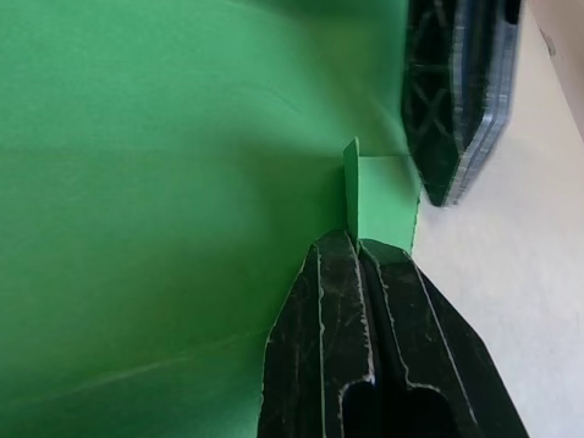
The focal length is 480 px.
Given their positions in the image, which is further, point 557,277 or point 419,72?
point 557,277

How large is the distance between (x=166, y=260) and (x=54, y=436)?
31 millimetres

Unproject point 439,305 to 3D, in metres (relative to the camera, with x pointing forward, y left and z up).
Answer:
(0.071, -0.022, -0.013)

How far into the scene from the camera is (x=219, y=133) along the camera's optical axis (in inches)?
4.07

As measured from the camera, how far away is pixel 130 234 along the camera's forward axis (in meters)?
0.086

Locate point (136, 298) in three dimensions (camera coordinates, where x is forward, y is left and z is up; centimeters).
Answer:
(8.3, 2.6, -1.3)

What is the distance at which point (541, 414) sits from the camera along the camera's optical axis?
13.4 centimetres

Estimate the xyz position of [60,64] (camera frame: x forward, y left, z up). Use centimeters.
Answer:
(8.8, 4.2, 2.8)

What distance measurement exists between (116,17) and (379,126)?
0.076m

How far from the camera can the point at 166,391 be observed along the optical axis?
0.265 ft

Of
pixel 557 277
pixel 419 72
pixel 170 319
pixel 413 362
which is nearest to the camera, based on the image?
pixel 413 362

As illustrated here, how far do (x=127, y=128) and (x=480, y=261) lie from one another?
10.7 cm

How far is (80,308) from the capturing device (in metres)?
0.078

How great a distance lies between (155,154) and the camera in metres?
0.093

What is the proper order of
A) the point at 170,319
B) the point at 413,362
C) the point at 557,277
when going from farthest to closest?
the point at 557,277, the point at 170,319, the point at 413,362

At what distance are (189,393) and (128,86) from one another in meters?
0.059

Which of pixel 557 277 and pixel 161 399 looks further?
pixel 557 277

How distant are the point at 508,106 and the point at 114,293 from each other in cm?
10.0

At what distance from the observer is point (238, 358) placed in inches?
3.49

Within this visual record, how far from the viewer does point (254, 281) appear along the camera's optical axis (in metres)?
0.096

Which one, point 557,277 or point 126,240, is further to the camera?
point 557,277

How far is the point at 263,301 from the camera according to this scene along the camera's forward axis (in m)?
0.095
